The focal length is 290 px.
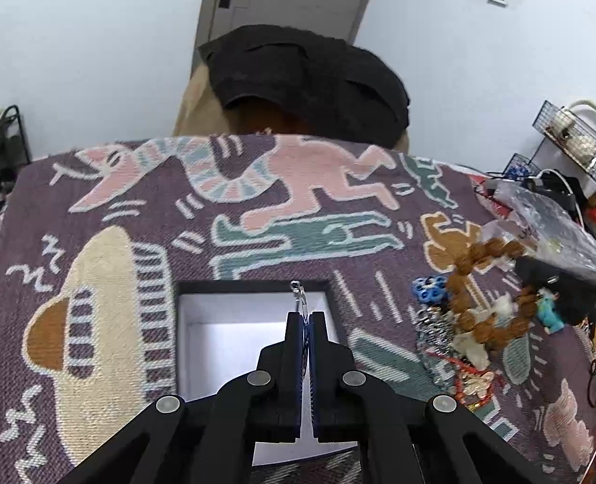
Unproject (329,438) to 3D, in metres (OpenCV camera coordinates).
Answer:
(0.008, 0.053, 0.066)

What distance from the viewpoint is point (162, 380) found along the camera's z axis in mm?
177

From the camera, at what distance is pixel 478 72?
80.7 cm

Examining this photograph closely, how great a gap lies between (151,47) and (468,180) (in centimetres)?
148.0

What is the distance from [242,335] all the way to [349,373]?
0.154 meters

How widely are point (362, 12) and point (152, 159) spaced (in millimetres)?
1646

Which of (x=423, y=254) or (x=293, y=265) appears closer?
(x=293, y=265)

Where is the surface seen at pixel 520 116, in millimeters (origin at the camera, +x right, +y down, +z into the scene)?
(742, -426, 701)

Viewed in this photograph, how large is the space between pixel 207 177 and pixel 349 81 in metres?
0.401

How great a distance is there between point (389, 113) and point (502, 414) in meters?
0.590

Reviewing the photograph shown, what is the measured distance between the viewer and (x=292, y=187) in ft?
1.217

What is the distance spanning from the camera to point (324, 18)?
1270 millimetres

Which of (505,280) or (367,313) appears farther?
(505,280)

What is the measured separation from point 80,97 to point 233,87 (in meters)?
1.290

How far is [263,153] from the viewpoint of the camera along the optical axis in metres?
0.370

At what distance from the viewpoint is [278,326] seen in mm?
230

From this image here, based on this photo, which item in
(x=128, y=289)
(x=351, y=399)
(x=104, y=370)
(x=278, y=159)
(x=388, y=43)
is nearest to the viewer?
(x=351, y=399)

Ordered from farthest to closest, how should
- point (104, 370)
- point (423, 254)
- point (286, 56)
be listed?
point (286, 56) → point (423, 254) → point (104, 370)

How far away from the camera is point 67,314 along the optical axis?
0.182 metres

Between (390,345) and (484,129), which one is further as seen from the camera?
(484,129)

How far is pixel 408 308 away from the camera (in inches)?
11.01

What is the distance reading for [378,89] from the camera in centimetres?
56.1

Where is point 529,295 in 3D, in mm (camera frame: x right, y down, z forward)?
(184, 42, 176)
